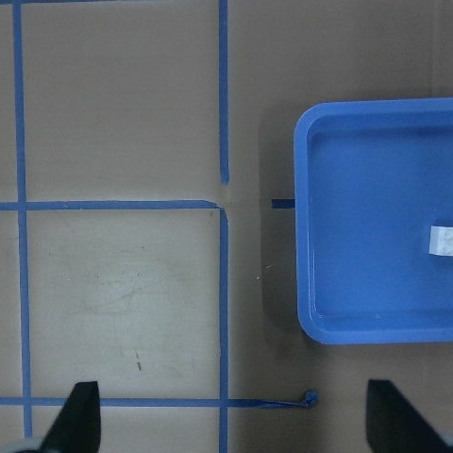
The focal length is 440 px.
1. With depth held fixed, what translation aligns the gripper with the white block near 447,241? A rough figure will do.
right: 26 cm and up: 1 cm
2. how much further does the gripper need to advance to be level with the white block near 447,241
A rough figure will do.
roughly 33 cm
